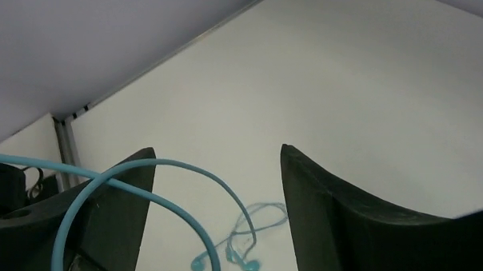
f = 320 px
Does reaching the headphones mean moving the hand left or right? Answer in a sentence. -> The answer is right.
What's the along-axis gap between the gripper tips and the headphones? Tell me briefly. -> Roughly 2.1 cm ahead of the tips.
